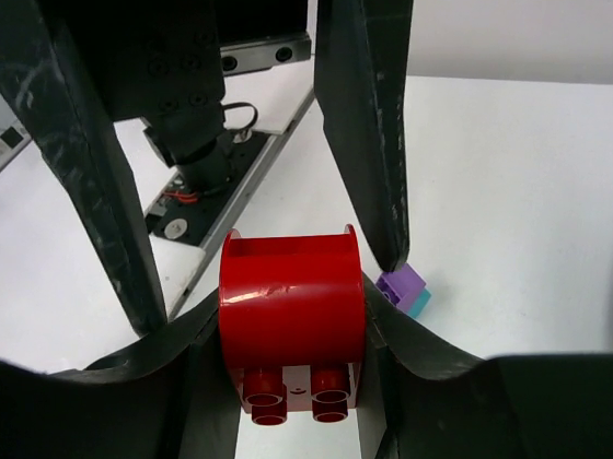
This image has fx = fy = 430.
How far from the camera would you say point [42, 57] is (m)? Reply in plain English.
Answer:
Relative to the camera, point [42, 57] sits at a depth of 0.085 meters.
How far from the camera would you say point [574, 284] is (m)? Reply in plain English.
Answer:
Relative to the camera, point [574, 284] sits at a depth of 0.373 meters.
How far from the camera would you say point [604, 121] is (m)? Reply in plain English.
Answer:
Relative to the camera, point [604, 121] sits at a depth of 0.478 meters.
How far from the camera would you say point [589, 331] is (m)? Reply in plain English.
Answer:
Relative to the camera, point [589, 331] sits at a depth of 0.346 meters.
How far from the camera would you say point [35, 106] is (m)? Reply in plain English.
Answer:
Relative to the camera, point [35, 106] sits at a depth of 0.087 meters.
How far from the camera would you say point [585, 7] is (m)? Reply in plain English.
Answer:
Relative to the camera, point [585, 7] sits at a depth of 0.490 meters.
